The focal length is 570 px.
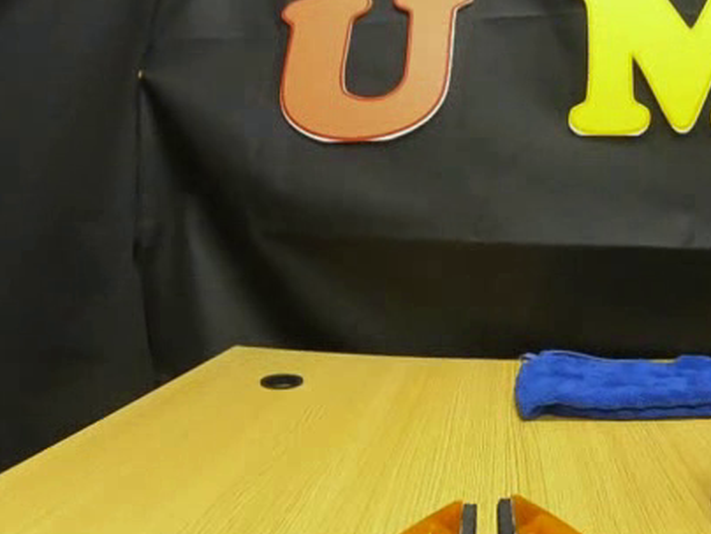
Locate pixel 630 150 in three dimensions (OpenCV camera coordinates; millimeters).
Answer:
(347, -174, 644)

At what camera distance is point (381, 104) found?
77.4 centimetres

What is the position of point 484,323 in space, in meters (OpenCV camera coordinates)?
(0.170, 0.085, 0.727)

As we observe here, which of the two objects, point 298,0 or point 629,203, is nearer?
point 629,203

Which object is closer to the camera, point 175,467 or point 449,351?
point 175,467

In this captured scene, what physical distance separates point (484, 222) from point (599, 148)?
0.188 metres

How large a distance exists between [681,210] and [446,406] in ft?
1.335

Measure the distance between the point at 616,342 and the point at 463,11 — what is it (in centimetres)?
58.0

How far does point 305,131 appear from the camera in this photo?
809mm

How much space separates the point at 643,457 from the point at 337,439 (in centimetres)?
26.9

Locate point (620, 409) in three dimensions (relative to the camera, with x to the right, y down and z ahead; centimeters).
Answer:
(25.3, 16.1, 48.8)

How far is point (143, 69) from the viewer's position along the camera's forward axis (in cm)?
87.7

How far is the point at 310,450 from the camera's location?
0.462 metres

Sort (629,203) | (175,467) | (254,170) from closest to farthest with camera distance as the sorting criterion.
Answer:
1. (175,467)
2. (629,203)
3. (254,170)

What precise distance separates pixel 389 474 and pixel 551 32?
26.14 inches

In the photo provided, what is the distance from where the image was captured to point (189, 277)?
2.932 feet

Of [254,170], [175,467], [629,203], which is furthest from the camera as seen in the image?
[254,170]

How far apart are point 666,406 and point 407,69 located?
610mm

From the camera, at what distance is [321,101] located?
2.641ft

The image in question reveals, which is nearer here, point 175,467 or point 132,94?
point 175,467

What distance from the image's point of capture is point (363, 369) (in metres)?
0.696

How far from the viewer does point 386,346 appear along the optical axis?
30.90 inches

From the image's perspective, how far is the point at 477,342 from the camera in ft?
2.409
